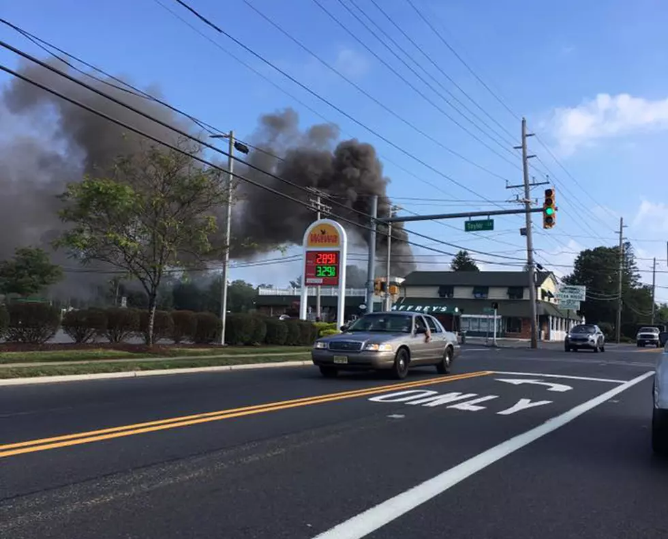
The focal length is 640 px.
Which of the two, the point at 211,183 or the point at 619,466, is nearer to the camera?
the point at 619,466

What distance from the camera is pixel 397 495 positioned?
4.81 metres

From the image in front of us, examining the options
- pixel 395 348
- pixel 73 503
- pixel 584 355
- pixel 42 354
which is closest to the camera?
pixel 73 503

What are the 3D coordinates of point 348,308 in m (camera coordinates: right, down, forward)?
(1.47, 3.93, 64.00)

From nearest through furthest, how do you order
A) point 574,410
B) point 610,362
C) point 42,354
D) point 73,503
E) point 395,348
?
1. point 73,503
2. point 574,410
3. point 395,348
4. point 42,354
5. point 610,362

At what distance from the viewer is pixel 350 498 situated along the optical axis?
4.70m

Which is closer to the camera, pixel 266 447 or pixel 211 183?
pixel 266 447

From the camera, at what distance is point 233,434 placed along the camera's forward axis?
6.91 meters

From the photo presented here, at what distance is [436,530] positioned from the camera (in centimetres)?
408

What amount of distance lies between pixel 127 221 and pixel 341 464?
14.3 meters

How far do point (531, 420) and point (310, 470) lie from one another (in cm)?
416

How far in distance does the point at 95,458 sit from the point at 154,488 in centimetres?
114

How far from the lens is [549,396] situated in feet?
37.6

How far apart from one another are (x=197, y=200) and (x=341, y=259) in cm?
1034

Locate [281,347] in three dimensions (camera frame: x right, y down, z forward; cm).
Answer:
(-196, 290, 2370)

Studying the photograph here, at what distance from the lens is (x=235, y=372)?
1509 cm

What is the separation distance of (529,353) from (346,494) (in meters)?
27.5

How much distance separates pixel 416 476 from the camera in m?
5.40

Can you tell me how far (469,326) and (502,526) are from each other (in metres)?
57.0

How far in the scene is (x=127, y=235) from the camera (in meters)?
18.4

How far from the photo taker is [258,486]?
4949mm

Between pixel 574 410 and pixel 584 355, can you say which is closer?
pixel 574 410

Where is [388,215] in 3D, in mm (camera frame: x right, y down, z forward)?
(3725, -3633, 43312)
